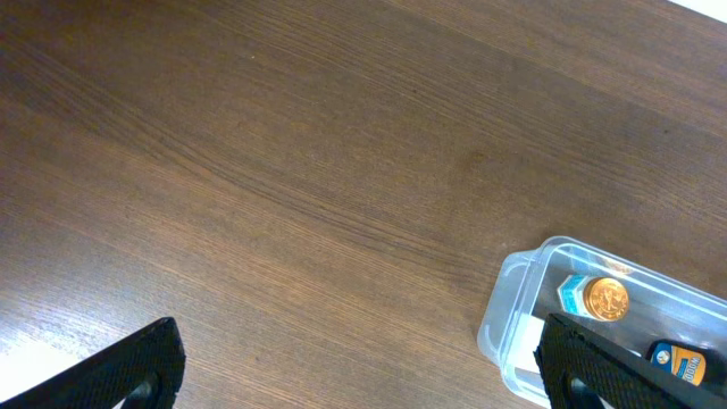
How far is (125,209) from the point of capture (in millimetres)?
388

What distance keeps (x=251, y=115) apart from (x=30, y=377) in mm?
342

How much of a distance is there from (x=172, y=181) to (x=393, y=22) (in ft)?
1.014

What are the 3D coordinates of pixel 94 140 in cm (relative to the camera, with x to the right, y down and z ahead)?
(-29.4, -7.1, 39.6)

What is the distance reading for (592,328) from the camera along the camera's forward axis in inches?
15.37

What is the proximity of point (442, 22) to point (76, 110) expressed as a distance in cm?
42.5

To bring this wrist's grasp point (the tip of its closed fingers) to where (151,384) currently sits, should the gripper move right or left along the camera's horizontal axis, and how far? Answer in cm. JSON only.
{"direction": "left", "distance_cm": 4.7}

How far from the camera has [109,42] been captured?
414 mm

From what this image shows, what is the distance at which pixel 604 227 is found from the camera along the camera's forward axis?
1.338 ft

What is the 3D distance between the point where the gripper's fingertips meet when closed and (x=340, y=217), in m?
0.303

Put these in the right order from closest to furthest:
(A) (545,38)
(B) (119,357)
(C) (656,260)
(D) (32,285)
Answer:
(B) (119,357), (D) (32,285), (C) (656,260), (A) (545,38)

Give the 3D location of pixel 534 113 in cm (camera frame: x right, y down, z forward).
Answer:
(19.6, -10.7, 42.4)

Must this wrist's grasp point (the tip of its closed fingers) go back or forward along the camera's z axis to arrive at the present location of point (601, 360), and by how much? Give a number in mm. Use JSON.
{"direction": "back", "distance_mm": 24}

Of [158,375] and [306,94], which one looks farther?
[306,94]

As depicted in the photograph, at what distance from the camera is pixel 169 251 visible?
1.258 ft

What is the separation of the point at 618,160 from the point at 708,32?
0.209 m

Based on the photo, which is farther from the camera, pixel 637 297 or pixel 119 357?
pixel 637 297

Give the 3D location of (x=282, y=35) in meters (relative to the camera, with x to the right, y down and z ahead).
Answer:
(-0.096, -0.196, 0.424)

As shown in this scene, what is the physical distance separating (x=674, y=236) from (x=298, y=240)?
0.418 meters

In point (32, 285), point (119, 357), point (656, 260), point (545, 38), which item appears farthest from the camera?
point (545, 38)

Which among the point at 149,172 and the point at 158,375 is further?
the point at 149,172

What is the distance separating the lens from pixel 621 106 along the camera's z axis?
43.0 centimetres

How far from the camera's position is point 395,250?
0.394 metres

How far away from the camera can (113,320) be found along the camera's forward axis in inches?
14.62

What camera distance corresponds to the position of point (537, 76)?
1.414ft

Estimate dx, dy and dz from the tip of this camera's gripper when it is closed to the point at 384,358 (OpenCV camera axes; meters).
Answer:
(0.021, 0.124, 0.283)

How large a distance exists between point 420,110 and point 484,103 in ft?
0.245
